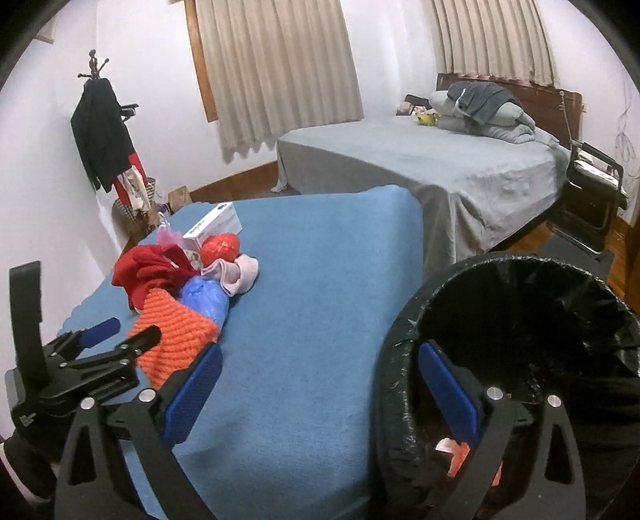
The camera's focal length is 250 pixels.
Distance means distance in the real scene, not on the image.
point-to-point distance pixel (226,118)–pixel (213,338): 239.7 centimetres
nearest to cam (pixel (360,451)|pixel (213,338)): pixel (360,451)
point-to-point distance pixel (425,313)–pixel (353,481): 14.8 centimetres
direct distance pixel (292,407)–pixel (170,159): 254.7 centimetres
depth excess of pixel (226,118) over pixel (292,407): 169.5 centimetres
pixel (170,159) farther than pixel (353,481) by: 176.8 centimetres
